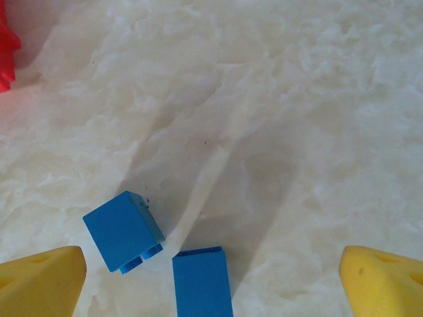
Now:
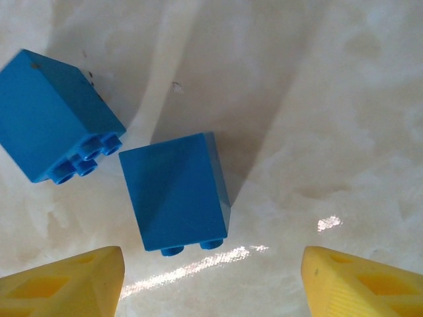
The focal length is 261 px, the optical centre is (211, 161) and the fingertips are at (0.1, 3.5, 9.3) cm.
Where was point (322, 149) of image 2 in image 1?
[290, 265]
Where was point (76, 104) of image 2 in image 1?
[147, 224]
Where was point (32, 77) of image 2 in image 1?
[128, 207]
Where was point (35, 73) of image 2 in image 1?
[130, 205]
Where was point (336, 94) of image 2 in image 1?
[298, 230]
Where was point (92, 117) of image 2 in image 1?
[154, 232]
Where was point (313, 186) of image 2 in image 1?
[285, 289]
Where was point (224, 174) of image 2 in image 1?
[229, 277]
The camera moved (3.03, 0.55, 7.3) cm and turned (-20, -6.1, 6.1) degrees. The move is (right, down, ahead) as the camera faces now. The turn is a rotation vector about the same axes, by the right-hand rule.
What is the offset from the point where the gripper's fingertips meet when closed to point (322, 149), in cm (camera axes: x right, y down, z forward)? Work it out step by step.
Same point in image 1: (290, 265)
Lens distortion: small, but the point shifts too little to triangulate reliably
Depth by eye ≈ 11.5 cm
Right of the camera = (x - centre x) * depth / focal length = (322 - 211) * 11.5 / 261 = 4.9 cm
Down from the camera = (y - centre y) * depth / focal length = (149 - 161) * 11.5 / 261 = -0.5 cm
From the fingertips = (right, down, depth) - fingertips = (4.9, -0.5, 11.5) - (0.1, 3.5, 9.3) = (4.8, -4.0, 2.2) cm
Between the fingers? no
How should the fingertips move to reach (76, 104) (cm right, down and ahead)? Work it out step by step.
Same point in image 1: (147, 224)
Lens distortion: small
With the camera's turn undone = (147, 224) rotated by (20, 6.1, -6.1) degrees = (179, 136)
Disparity in x = 179 - 76 = 103 px
Pixels from centre = 179 - 211 = -32 px
Depth = (focal length * move right - pixels from centre * move ahead) / disparity = (261 * 3.03 - (-32) * 7.3) / 103 = (790.83 - (-233.6)) / 103 = 1024.43 / 103 = 9.9 cm
Right of the camera = (x - centre x) * depth / focal length = (76 - 211) * 9.9 / 261 = -5.1 cm
Down from the camera = (y - centre y) * depth / focal length = (104 - 161) * 9.9 / 261 = -2.2 cm
From the fingertips = (right, down, depth) - fingertips = (-5.1, -2.2, 9.9) - (0.1, 3.5, 9.3) = (-5.2, -5.7, 0.6) cm
Between the fingers? no
